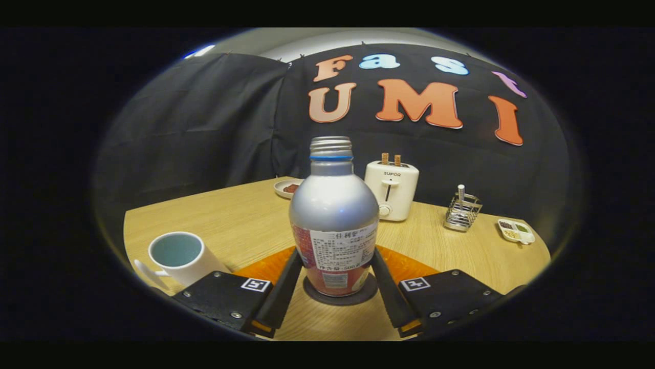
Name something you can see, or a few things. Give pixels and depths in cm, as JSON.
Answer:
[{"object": "silver aluminium bottle", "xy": [333, 215], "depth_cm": 9.6}]

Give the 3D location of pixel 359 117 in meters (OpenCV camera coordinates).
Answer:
(0.135, -0.416, 0.740)

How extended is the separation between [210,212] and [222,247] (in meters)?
0.19

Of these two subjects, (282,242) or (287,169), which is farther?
(287,169)

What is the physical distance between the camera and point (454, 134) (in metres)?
0.53

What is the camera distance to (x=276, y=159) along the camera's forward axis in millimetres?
968

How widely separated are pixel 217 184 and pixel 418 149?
101.0cm

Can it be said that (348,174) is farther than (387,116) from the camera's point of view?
No

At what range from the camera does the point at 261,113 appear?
84.1 centimetres

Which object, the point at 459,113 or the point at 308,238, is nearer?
the point at 308,238

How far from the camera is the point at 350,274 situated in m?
0.12

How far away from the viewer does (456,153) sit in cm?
54.8

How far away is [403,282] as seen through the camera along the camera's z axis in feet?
0.25

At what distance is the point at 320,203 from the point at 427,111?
2.432 feet

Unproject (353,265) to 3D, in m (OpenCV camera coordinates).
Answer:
(0.016, 0.063, 0.113)

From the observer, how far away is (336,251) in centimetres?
10.4

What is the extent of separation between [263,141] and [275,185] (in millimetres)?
489

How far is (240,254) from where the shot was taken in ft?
0.74
